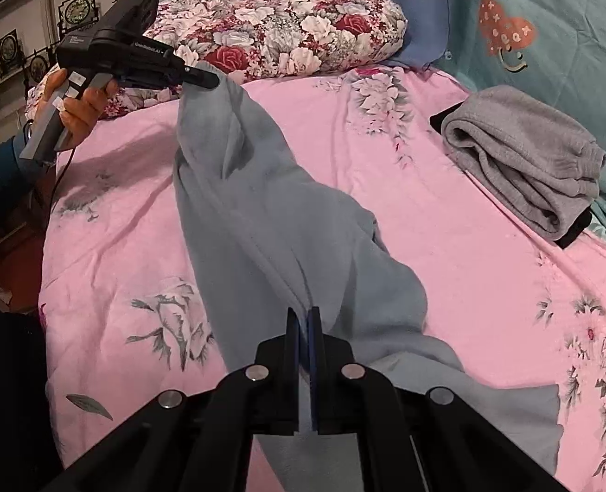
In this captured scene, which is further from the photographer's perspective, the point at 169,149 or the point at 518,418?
the point at 169,149

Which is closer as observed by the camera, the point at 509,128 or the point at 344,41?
the point at 509,128

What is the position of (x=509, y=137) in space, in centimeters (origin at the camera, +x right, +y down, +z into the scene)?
(26.9, -14.1, 27.9)

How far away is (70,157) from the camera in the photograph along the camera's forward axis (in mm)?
299

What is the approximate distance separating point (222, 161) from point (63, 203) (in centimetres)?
21.6

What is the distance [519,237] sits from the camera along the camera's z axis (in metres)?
0.291

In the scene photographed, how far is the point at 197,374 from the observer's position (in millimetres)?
179

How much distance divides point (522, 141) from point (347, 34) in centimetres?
40.0

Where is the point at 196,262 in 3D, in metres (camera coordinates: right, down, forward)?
(-0.091, 0.015, 0.233)

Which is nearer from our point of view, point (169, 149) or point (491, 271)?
point (491, 271)

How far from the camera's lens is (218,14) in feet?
1.413

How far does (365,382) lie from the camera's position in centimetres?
7.5

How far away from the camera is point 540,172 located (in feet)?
0.837

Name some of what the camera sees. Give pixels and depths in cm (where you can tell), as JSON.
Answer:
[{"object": "pink floral bedspread", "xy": [471, 267], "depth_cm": 26.6}, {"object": "folded grey garment", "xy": [527, 155], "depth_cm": 26.9}, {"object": "teal heart-print blanket", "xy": [587, 35]}, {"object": "red floral pillow", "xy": [281, 26], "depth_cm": 42.8}]

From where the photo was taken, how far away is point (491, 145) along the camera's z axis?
11.62 inches

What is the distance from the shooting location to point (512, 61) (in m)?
0.368

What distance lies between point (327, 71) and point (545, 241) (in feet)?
1.690

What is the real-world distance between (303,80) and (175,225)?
1.307ft
